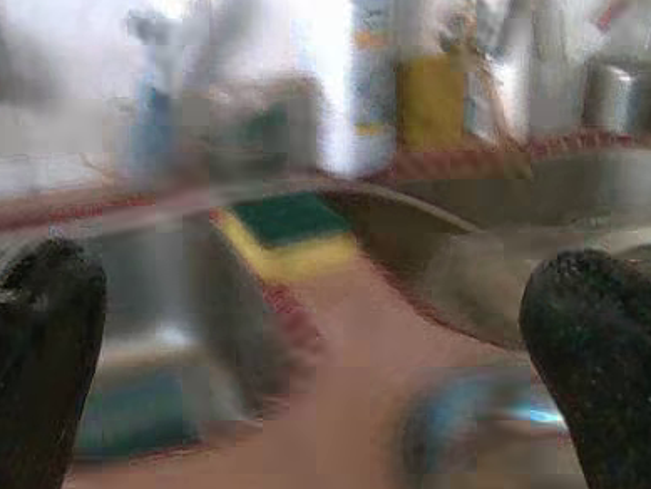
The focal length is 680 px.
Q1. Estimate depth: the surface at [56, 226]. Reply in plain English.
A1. 55.9 cm from the camera.

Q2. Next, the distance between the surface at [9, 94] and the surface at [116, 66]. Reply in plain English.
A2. Somewhere around 9.9 cm.

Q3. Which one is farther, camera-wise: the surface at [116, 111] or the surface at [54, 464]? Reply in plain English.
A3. the surface at [116, 111]

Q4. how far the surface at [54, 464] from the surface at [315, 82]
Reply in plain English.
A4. That's roughly 54.6 cm.

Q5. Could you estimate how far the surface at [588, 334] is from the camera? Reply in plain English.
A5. I'd estimate 9.0 cm.

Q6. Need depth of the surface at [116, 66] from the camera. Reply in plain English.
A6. 60.3 cm from the camera.

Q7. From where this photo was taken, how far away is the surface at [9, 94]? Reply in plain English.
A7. Close to 58.1 cm.

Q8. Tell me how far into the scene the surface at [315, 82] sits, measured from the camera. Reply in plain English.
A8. Somewhere near 59.9 cm.

